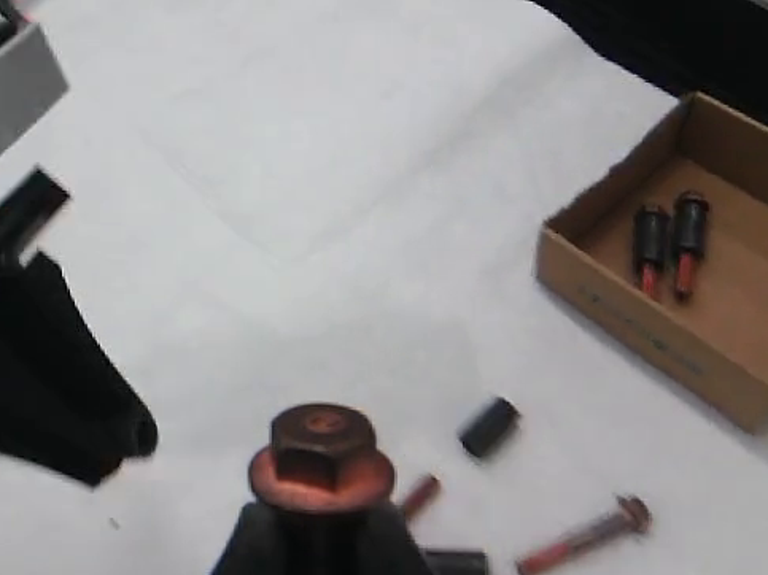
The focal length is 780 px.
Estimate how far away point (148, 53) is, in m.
0.640
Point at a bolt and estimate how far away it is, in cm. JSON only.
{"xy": [633, 518], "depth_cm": 41.6}
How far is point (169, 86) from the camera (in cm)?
62.0
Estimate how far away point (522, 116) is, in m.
0.563
